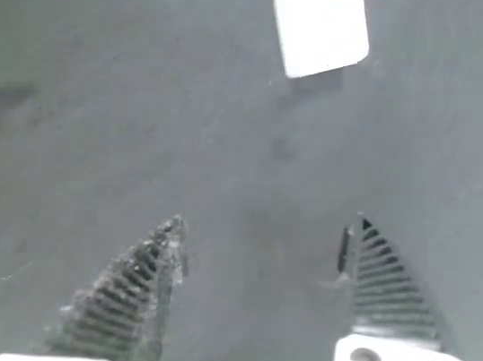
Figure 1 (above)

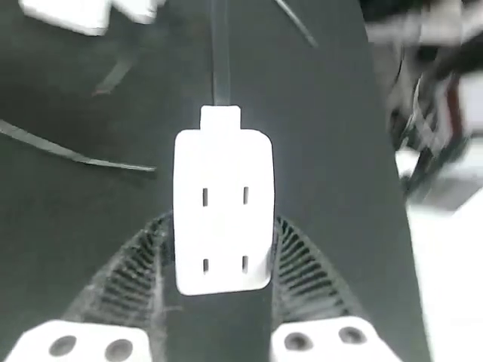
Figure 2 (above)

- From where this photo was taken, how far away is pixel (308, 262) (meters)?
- About 0.100 meters.
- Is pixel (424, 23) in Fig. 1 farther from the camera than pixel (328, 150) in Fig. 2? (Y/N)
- N.
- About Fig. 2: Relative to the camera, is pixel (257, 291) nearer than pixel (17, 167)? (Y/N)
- N.
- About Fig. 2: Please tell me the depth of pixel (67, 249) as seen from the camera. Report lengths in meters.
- About 0.281 meters.
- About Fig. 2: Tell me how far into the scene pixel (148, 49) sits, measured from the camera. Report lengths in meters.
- About 0.301 meters.
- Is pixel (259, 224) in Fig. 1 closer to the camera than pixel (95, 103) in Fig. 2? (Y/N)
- Y.
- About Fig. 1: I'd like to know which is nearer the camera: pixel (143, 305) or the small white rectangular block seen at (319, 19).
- Pixel (143, 305).
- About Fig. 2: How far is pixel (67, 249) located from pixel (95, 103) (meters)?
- About 0.121 meters.
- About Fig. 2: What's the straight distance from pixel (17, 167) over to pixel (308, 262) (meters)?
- About 0.249 meters.
